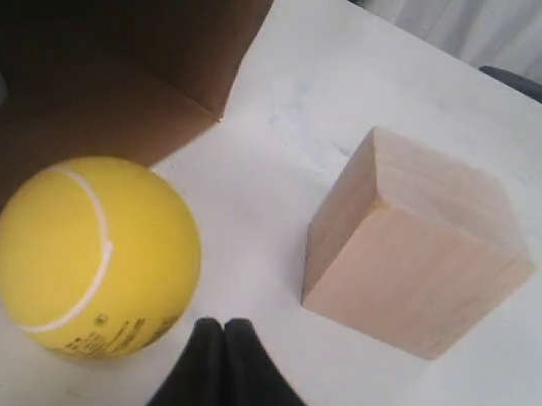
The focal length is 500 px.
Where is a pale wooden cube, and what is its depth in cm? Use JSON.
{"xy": [415, 255], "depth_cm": 17.4}
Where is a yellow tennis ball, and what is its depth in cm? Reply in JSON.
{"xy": [96, 257], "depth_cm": 11.5}
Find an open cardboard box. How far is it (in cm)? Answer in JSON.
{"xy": [45, 122], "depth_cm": 22.4}
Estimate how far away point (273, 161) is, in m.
0.279
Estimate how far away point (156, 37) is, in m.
0.276
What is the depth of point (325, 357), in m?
0.185
